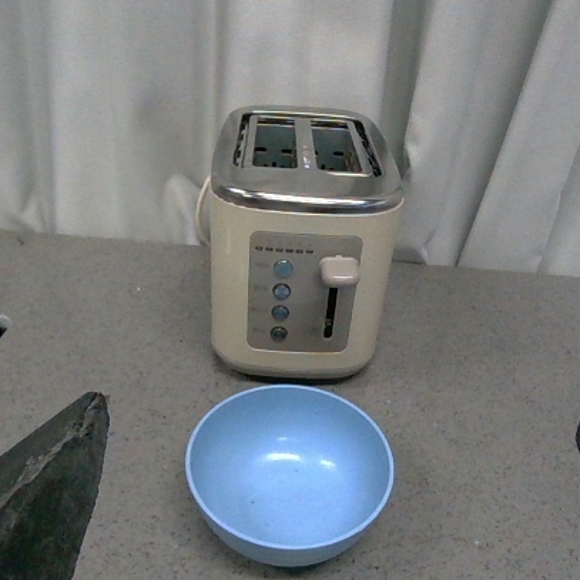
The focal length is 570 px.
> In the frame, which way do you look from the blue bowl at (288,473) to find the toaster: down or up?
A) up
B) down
A)
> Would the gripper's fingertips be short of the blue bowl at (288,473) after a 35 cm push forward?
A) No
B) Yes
A)
